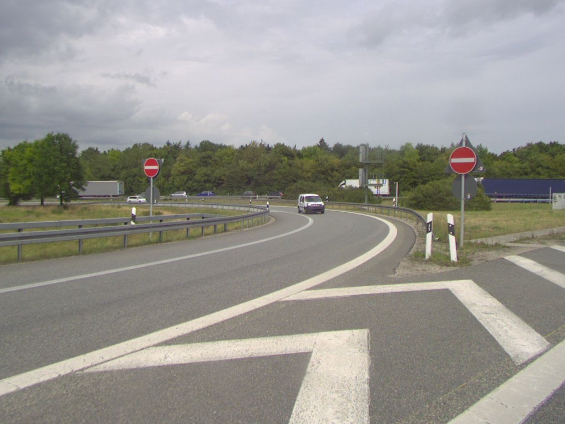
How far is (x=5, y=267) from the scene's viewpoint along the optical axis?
9405 mm

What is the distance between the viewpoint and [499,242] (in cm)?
1406

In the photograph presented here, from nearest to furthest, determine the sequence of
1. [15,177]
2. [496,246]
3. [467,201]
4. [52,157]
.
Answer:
[496,246]
[467,201]
[52,157]
[15,177]

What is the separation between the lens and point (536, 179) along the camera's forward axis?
76963mm

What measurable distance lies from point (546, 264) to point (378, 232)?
27.9 feet

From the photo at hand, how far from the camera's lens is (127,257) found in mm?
11194

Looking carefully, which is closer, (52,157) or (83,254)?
(83,254)

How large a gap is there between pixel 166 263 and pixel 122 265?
3.20 ft

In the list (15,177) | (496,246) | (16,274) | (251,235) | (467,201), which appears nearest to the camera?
(16,274)

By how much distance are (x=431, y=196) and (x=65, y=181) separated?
181 ft

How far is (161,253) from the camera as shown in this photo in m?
12.0

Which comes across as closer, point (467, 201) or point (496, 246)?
point (496, 246)

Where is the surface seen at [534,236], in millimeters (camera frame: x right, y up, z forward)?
(8541, -791, 16359)

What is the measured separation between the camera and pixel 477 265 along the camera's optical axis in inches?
383

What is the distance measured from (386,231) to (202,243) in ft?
25.5

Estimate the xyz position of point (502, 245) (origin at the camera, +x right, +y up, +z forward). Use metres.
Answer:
(6.19, -0.90, 13.56)

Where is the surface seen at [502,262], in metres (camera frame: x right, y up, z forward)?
(4.68, -1.02, 10.26)

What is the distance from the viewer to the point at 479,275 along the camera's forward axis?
27.9 ft

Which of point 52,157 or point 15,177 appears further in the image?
point 15,177

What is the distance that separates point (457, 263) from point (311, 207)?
30789 millimetres

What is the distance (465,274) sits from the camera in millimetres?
8605

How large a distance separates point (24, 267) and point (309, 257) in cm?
652

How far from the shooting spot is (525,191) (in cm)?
7664
